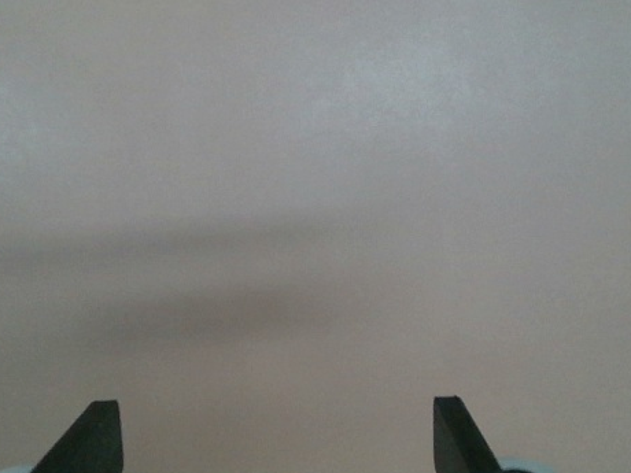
**I'm wondering how far the spot at pixel (468, 125) is from the spot at pixel (615, 424). [m]**
0.397

**At what distance from the camera does the spot at pixel (169, 469) appear (m)?**
0.661

**Find the depth of the spot at pixel (298, 466). [m]**
0.656

